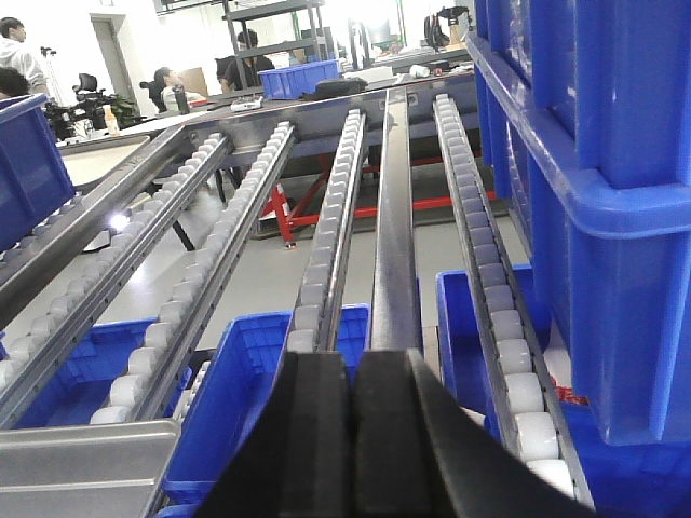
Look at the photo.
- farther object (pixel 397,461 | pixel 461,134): pixel 461,134
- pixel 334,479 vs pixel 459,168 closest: pixel 334,479
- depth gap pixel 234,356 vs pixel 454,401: 1102 mm
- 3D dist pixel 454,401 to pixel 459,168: 703 mm
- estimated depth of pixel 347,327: 1239 mm
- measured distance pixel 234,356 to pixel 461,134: 692 mm
